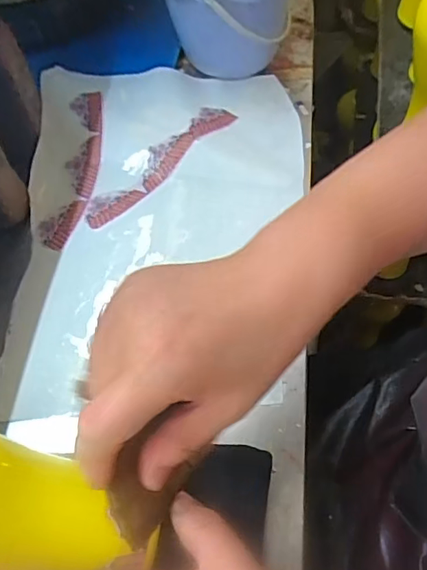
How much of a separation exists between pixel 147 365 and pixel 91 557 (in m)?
0.114

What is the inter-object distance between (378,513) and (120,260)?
319 millimetres

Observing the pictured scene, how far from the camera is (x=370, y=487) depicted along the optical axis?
1.178 ft

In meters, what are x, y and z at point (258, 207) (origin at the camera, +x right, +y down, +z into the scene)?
(0.049, -0.069, 0.520)

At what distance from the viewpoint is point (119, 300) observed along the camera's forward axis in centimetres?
24.0

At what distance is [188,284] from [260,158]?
1.137 feet

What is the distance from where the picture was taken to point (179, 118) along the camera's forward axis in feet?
1.923

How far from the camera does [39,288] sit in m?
0.477

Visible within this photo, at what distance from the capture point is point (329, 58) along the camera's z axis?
968 millimetres

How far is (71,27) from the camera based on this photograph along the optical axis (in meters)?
0.666

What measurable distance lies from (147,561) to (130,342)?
0.117 metres

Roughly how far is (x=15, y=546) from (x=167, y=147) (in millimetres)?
422

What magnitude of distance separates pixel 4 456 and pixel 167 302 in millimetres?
124

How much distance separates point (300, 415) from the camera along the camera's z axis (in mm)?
383

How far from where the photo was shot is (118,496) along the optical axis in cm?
23.1

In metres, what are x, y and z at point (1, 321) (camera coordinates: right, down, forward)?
(-0.182, 0.040, 0.461)

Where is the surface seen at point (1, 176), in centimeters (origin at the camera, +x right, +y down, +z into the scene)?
(-18.1, -8.5, 48.9)

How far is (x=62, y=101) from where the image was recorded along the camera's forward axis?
60.5 cm
